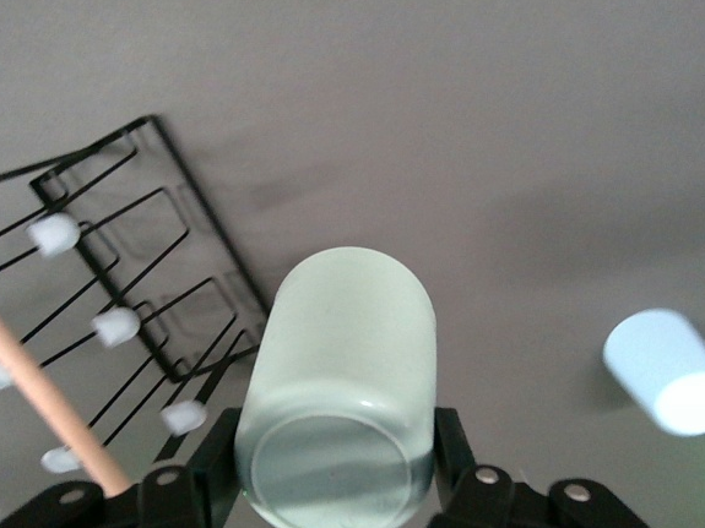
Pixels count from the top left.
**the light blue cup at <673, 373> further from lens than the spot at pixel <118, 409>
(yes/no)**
No.

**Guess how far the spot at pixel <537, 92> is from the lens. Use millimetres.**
The camera is separated from the spot at pixel <537, 92> by 351mm.

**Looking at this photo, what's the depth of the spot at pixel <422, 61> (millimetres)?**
The z-distance from the camera to the spot at pixel <422, 61> is 350mm.

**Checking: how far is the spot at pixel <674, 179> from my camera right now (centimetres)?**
Measured from the camera, the spot at pixel <674, 179> is 36.5cm away.

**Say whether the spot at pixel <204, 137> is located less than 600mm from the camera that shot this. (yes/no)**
Yes.

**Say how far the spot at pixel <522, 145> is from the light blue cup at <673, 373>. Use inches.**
The actual distance between the spot at pixel <522, 145> and the light blue cup at <673, 373> is close to 8.1in.

